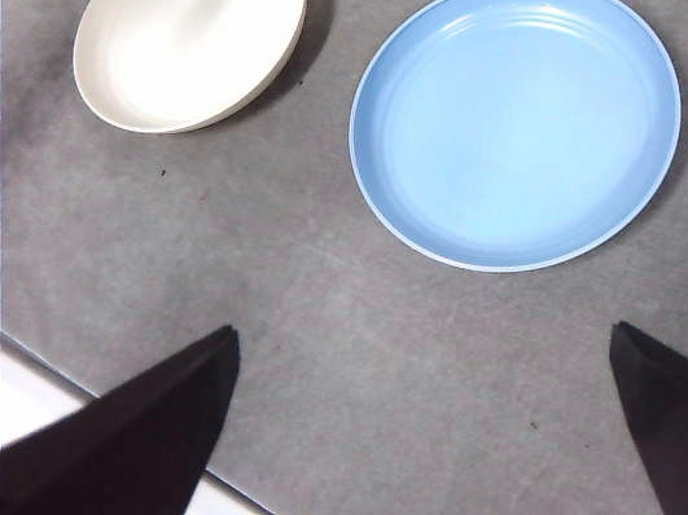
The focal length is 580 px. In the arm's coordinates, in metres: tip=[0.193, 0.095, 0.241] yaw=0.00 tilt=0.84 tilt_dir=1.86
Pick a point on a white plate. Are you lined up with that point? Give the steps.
White plate: at (188, 17)
Going straight down, the gripper lands at: (542, 421)
Offset right in the image ≈ -0.261 m
Offset up in the image ≈ 0.310 m
Image right, in the arm's axes = (cos(yaw), sin(yaw)) = (cos(0.00), sin(0.00)) = (1.000, 0.000)
Image up, in the arm's axes = (-sin(yaw), cos(yaw)) = (0.000, 1.000)
Move = offset right × image right + offset up × image up = -0.261 × (1.000, 0.000) + 0.310 × (0.000, 1.000) = (-0.261, 0.310) m
Goal = tip + move = (0.193, 0.095) + (-0.261, 0.310) = (-0.068, 0.405) m
Length of the move = √((-0.261)² + 0.310²) = 0.405 m
Lined up (within 0.02 m)? 0.405 ≥ 0.02, so no
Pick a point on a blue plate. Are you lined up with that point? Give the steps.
Blue plate: at (518, 120)
Going straight down, the gripper lands at: (542, 421)
Offset right in the image ≈ -0.001 m
Offset up in the image ≈ 0.181 m
Image right, in the arm's axes = (cos(yaw), sin(yaw)) = (cos(0.00), sin(0.00)) = (1.000, 0.000)
Image up, in the arm's axes = (-sin(yaw), cos(yaw)) = (0.000, 1.000)
Move = offset right × image right + offset up × image up = -0.001 × (1.000, 0.000) + 0.181 × (0.000, 1.000) = (-0.001, 0.181) m
Goal = tip + move = (0.193, 0.095) + (-0.001, 0.181) = (0.192, 0.276) m
Length of the move = √((-0.001)² + 0.181²) = 0.181 m
Lined up (within 0.02 m)? 0.181 ≥ 0.02, so no
